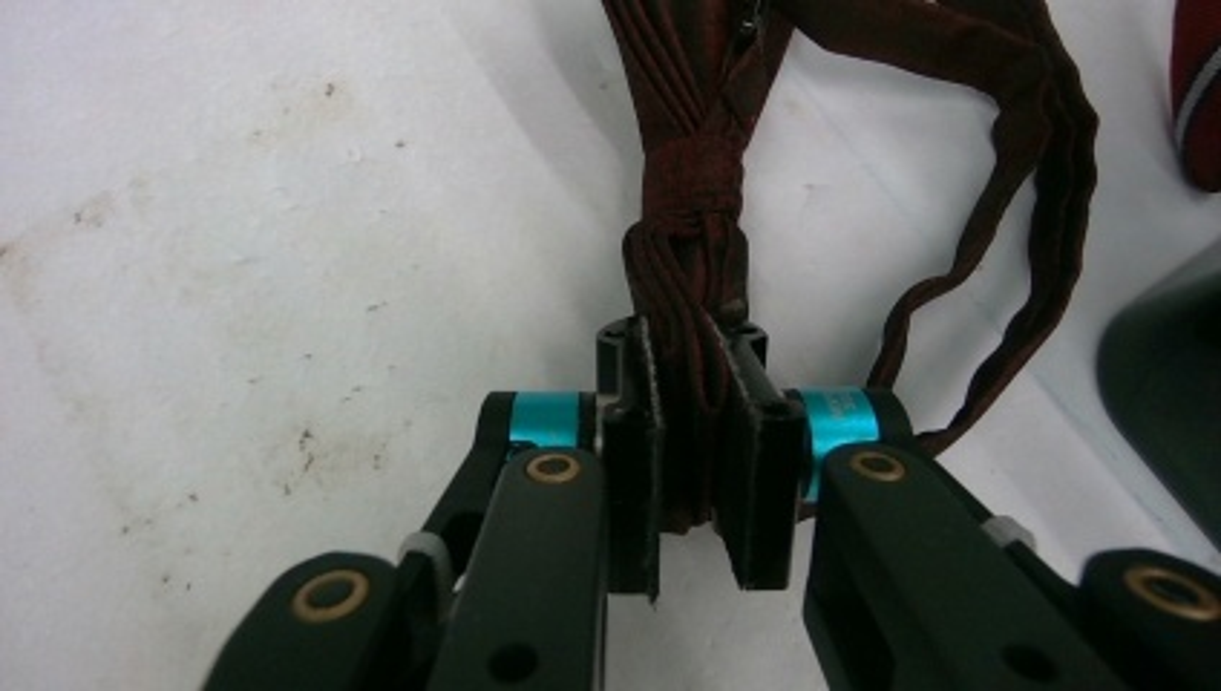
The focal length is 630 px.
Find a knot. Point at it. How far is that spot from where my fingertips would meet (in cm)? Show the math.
Where the fingertips would meet: at (659, 381), depth ≈ 11.2 cm
Knot: at (692, 165), depth ≈ 9.6 cm
Forward = object depth - fingertip depth = 9.6 - 11.2 = -1.6 cm
Right of the fingertips ≈ 0.4 cm
Down from the fingertips ≈ -3.4 cm
Straight-line distance = √(forward² + right² + down²) = √((-1.6)² + 0.4² + (-3.4)²) = 3.8 cm
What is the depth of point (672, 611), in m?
0.110
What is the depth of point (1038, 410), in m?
0.121
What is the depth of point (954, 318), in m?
0.125
